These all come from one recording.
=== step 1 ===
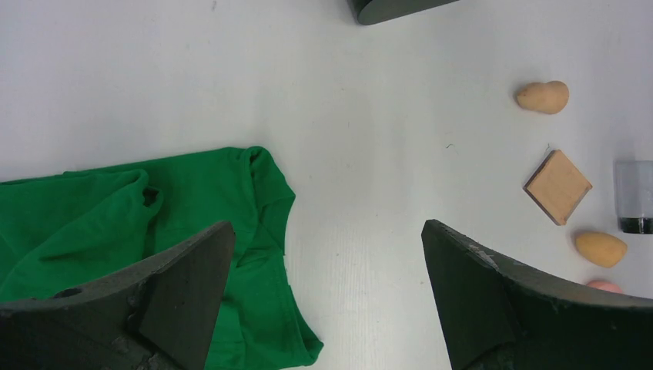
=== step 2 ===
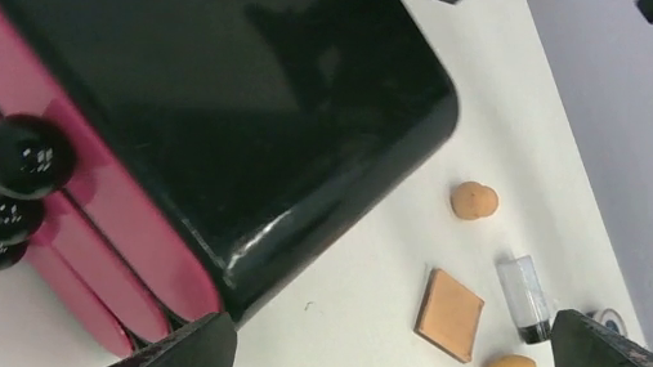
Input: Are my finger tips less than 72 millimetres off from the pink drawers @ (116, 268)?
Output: no
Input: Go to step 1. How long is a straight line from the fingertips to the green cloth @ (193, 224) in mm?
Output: 203 millimetres
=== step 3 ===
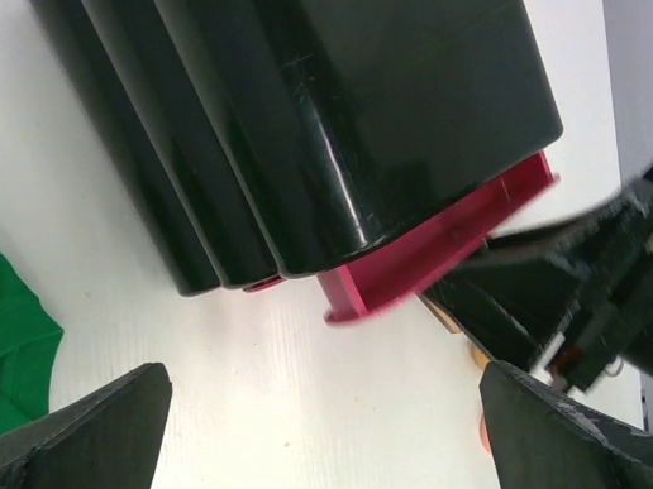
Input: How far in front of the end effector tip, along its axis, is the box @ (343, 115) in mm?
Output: 104 millimetres
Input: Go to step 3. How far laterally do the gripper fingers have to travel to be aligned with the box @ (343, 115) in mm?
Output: right 7 millimetres
